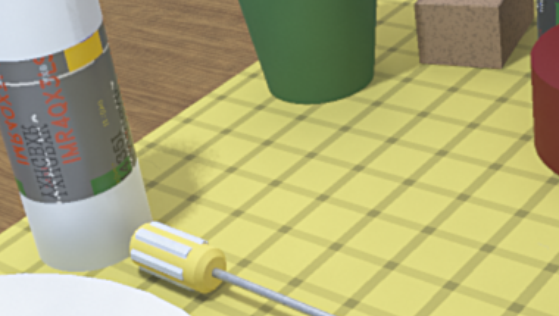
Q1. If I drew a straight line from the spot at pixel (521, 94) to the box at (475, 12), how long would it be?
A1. That's roughly 5.5 cm.

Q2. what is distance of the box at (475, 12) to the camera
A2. Depth: 63.8 cm.

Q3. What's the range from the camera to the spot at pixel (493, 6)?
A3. Around 63.2 cm.

